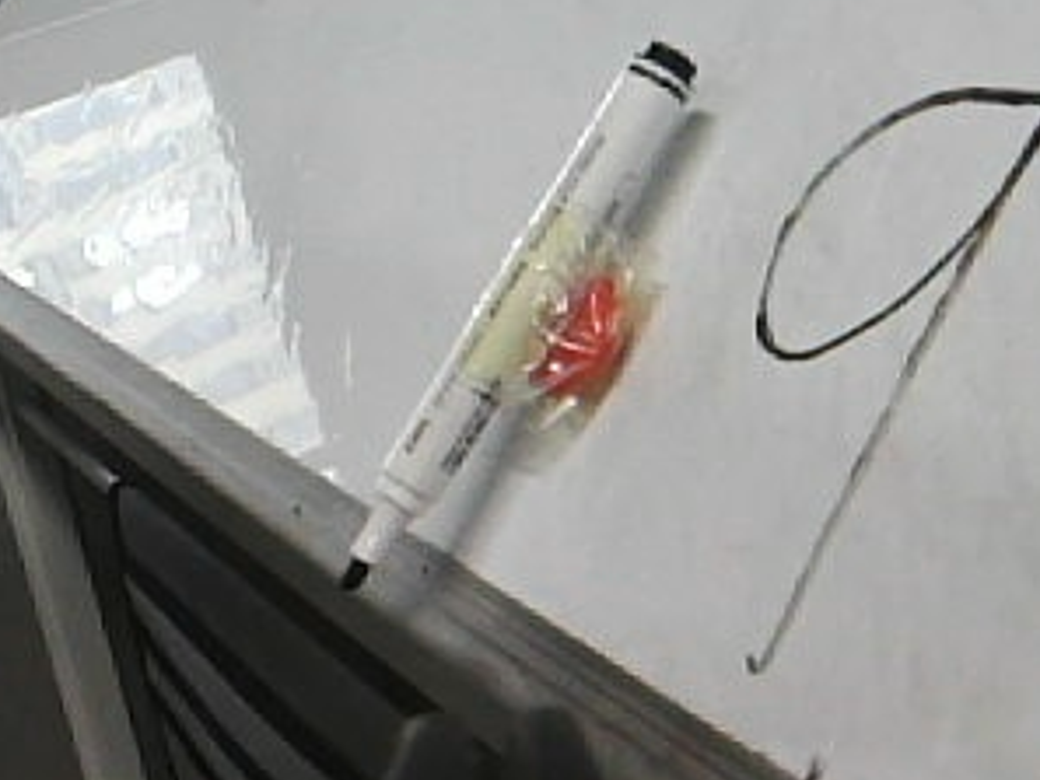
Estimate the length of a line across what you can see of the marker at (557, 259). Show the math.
Real size ≈ 14.5 cm
Opposite edges: (357, 586), (683, 56)
Size in the image = √((683 − 357)² + (586 − 56)²) = 622 px
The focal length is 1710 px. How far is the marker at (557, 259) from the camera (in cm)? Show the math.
Distance = focal length × real size ÷ size in the image = 1710 × 14.5 ÷ 622 = 39.9 cm
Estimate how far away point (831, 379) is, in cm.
32.8
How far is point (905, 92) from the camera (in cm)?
34.8
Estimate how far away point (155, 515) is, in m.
0.621
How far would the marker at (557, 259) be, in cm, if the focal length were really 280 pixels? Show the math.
Distance = focal length × real size ÷ size in the image = 280 × 14.5 ÷ 622 = 6.5 cm
